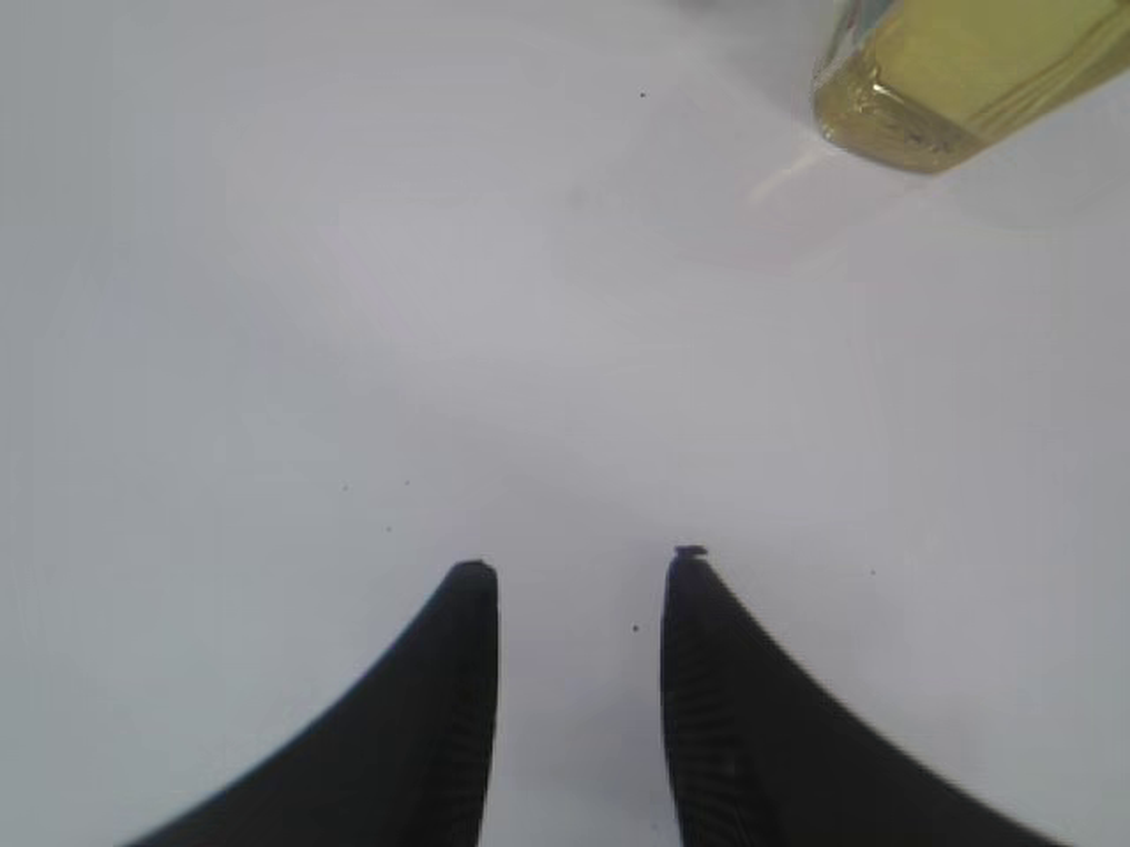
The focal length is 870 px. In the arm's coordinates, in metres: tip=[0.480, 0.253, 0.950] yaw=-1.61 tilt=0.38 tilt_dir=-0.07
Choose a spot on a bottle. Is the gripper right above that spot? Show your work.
Bottle: pixel (963, 80)
Where the gripper would land: (567, 488)
Error right in the picture ≈ 0.110 m
Error up in the picture ≈ 0.123 m
Picture right, in the arm's axes = (cos(yaw), sin(yaw)) = (cos(-1.61), sin(-1.61)) = (-0.039, -0.999)
Picture up, in the arm's axes = (-sin(yaw), cos(yaw)) = (0.999, -0.039)
Move = error right * picture right + error up * picture up = 0.110 * (-0.039, -0.999) + 0.123 * (0.999, -0.039) = (0.119, -0.115) m
Goal = tip + move = (0.480, 0.253) + (0.119, -0.115) = (0.599, 0.138) m
Length of the move = sqrt(0.119^2 + (-0.115)^2) = 0.165 m
Lined up (within 0.02 m)? 0.165 >= 0.02, so no
